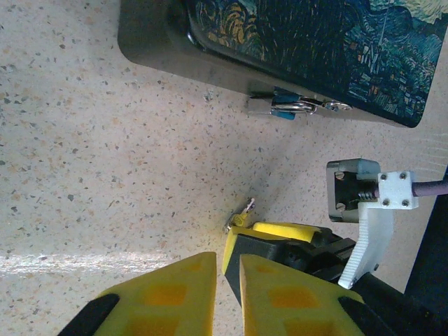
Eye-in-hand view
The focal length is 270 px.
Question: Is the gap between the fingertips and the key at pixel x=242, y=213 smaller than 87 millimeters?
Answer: No.

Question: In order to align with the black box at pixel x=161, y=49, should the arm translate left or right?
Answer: Left.

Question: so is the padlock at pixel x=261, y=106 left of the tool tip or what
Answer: No.

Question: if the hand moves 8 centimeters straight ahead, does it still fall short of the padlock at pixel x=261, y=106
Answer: Yes.

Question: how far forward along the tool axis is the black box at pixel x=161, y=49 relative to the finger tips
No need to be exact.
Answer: 7 centimeters.

